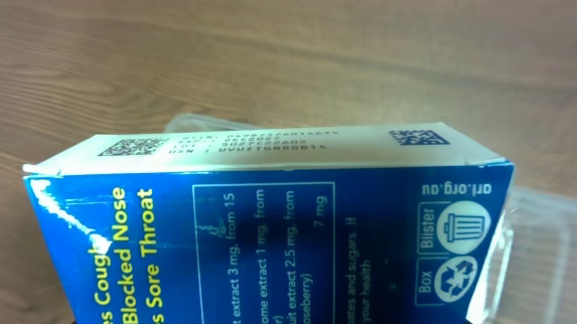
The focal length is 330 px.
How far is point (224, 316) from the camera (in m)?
0.06
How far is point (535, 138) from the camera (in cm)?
30.1
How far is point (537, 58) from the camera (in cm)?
31.0
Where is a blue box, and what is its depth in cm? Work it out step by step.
Location: (276, 246)
Edge pixels: (49, 250), (489, 241)
Size in pixels = √((489 − 49)² + (250 − 241)²) = 440 px
Actual size ≈ 7.8 cm
Distance from the camera = focal length × actual size / size in pixels = 330 × 7.8 / 440 = 5.8 cm
